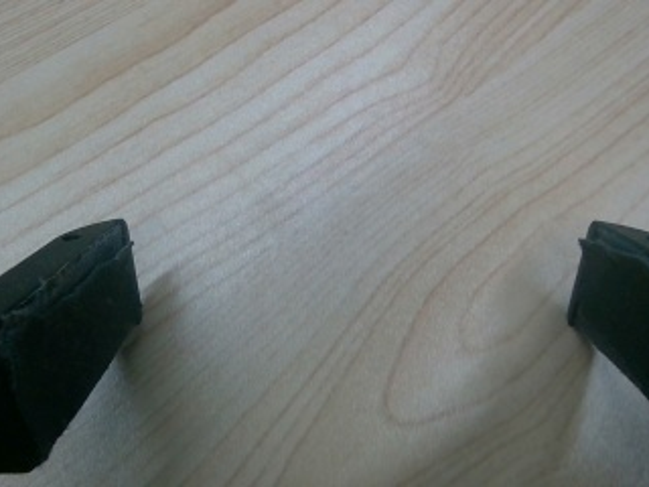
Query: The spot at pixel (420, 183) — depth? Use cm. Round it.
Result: 11 cm.
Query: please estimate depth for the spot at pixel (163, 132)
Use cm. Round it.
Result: 11 cm.
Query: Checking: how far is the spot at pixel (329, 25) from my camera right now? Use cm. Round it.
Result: 13 cm.
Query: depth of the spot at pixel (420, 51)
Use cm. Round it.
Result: 13 cm.
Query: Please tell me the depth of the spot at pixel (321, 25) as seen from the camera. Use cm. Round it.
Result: 13 cm.
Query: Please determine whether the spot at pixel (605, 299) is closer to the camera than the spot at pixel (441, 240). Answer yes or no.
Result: Yes.
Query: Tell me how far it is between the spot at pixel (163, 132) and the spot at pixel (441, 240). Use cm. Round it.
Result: 8 cm.
